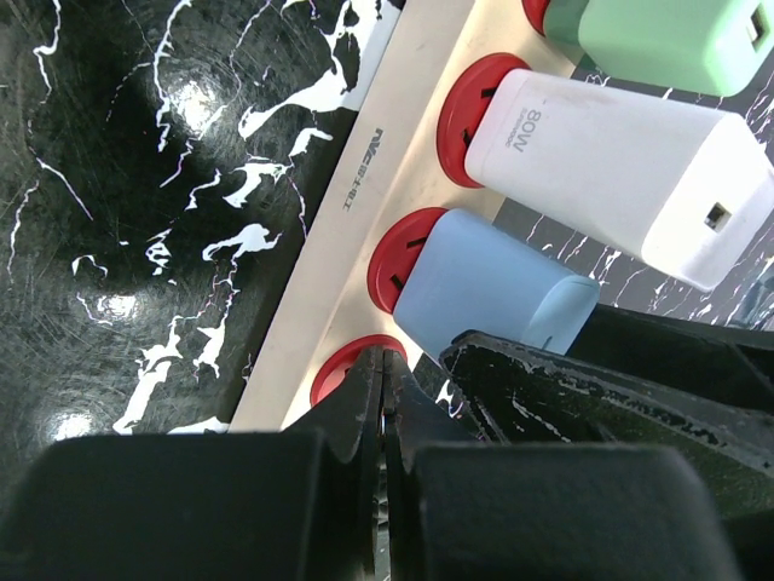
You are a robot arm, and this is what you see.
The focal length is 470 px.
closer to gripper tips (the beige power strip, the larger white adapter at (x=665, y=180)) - the beige power strip
